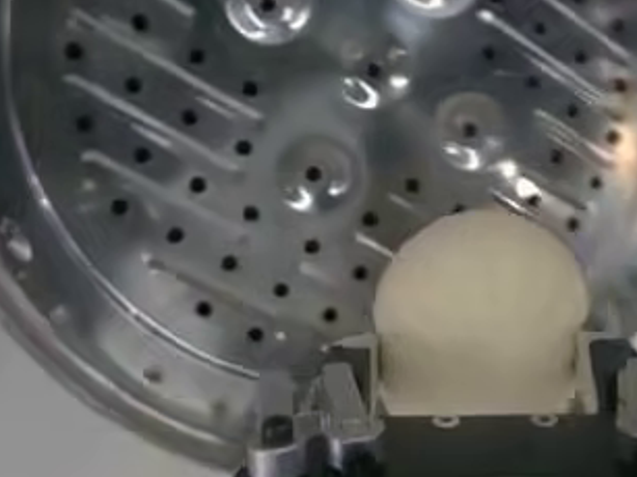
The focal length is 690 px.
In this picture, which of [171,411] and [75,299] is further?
[75,299]

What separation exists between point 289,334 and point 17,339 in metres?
0.115

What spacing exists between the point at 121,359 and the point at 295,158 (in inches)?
4.05

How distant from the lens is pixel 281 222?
0.304m

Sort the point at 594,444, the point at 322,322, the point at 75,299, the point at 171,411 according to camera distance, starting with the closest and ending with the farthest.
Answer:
the point at 594,444
the point at 171,411
the point at 75,299
the point at 322,322

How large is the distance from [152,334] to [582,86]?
21.7 cm

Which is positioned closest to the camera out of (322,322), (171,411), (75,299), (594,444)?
(594,444)

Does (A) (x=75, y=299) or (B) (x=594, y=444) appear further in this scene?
(A) (x=75, y=299)

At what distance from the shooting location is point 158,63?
0.950ft

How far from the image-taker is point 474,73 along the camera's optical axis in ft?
0.974

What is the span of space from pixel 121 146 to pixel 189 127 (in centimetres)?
2.8

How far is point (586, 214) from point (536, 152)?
3.9 cm

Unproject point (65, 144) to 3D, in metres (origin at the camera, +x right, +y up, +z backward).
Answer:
(-0.097, 0.038, -0.292)

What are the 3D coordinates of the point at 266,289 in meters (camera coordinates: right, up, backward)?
(-0.021, -0.021, -0.309)

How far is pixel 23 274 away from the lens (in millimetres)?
247

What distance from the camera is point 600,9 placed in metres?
0.294

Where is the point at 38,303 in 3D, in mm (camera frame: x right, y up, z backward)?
(-87, -20, -241)

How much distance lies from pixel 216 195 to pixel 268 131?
35mm

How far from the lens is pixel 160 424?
0.233 meters

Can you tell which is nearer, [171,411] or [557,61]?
[171,411]

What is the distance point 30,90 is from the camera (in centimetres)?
28.5

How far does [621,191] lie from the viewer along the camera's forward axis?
30.5cm

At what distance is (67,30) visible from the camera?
28.5 centimetres
